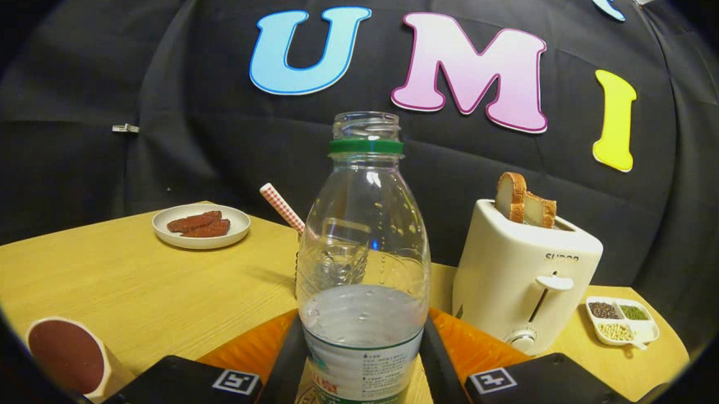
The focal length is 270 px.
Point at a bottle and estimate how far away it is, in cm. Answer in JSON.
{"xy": [364, 264], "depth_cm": 10.0}
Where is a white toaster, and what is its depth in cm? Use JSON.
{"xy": [528, 264], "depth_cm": 18.9}
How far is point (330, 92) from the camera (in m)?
0.565
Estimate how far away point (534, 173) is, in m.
0.488
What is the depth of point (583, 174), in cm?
45.7
